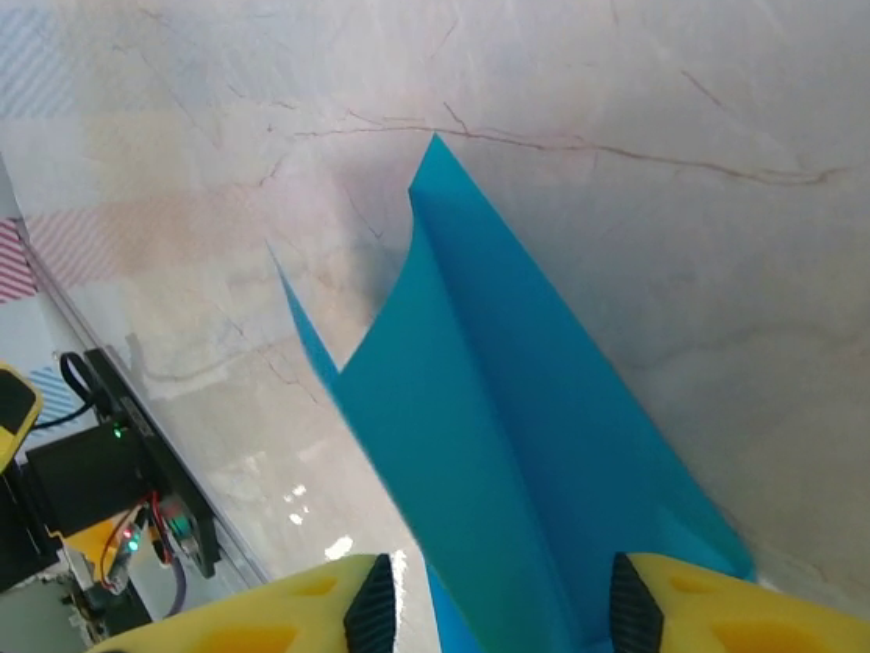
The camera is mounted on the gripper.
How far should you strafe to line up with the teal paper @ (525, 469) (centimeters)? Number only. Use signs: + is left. -0.4
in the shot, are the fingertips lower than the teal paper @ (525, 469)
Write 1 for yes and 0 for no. 1
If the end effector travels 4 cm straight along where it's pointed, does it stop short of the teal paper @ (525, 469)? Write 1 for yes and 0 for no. 0
